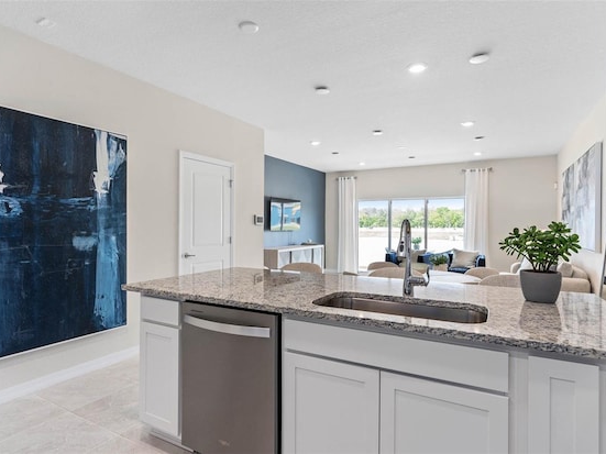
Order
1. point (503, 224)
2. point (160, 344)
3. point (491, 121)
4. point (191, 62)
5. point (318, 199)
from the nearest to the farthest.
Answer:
point (160, 344) → point (191, 62) → point (491, 121) → point (503, 224) → point (318, 199)

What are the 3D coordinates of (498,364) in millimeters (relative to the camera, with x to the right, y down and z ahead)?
(634, 446, 1212)

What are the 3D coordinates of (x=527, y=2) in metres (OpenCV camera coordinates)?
(1.34, -1.34, 2.24)

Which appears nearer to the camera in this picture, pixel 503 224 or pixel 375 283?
pixel 375 283

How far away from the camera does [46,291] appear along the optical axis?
2.68 m

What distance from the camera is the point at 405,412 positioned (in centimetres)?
136

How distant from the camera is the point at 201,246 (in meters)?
4.14

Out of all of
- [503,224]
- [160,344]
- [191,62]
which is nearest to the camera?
[160,344]

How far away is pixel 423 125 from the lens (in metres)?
4.90

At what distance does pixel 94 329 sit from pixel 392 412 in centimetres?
262

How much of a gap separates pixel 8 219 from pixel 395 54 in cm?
301

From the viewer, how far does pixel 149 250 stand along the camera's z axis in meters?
3.54

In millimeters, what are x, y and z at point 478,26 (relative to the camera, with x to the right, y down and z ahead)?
(1175, -1339, 2499)

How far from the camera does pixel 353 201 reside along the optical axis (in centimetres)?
889

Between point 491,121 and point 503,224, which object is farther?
point 503,224

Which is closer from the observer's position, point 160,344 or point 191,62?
point 160,344

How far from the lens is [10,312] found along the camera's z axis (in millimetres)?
2459

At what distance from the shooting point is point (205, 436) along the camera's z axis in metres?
1.80

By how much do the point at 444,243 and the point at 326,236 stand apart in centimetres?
279

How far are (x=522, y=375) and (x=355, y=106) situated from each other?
3429 millimetres

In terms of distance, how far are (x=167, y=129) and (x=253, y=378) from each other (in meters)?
2.90

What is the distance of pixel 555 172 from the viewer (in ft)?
23.0

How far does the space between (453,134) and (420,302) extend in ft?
14.0
